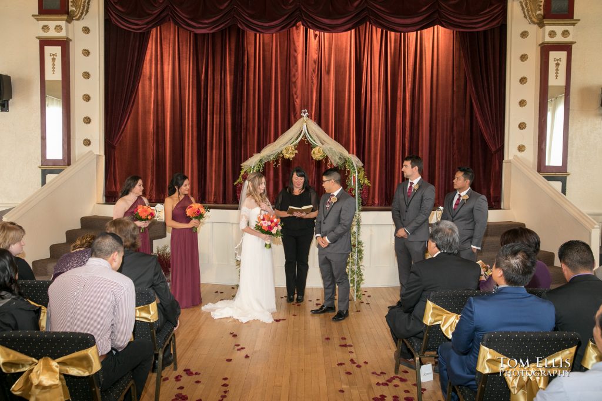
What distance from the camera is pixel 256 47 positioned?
10.1m

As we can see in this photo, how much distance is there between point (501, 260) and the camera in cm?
311

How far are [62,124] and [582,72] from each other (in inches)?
344

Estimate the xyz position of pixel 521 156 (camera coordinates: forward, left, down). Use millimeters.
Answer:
(8906, -3700, -736)

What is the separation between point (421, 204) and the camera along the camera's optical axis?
247 inches

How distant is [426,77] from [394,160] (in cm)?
165

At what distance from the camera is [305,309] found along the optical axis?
6.66 meters

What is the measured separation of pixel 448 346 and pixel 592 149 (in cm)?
687

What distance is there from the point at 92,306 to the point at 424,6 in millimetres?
7218

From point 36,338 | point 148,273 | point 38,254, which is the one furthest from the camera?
point 38,254

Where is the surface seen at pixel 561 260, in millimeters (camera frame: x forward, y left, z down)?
(3539, -1737, 402)

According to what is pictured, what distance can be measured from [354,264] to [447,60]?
4860 millimetres

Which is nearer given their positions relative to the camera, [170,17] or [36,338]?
[36,338]

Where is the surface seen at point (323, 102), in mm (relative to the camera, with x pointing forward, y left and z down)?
(10086, -431, -1874)

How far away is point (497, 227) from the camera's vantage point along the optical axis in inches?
323

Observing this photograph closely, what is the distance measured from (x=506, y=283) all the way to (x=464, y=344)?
44cm

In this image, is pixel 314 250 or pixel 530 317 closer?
pixel 530 317

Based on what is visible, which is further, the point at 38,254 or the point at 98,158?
the point at 98,158

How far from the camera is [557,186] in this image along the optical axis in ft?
28.5

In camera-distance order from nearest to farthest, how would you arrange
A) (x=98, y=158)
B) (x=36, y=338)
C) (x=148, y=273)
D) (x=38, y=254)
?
(x=36, y=338)
(x=148, y=273)
(x=38, y=254)
(x=98, y=158)

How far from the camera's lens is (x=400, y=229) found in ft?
21.0

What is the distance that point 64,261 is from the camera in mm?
3807

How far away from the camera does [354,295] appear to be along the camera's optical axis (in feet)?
23.2
